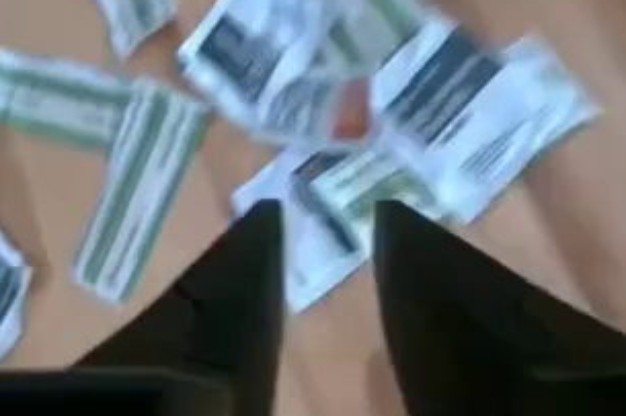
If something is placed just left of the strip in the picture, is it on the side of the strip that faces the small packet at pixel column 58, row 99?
yes
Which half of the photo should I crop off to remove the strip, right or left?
left
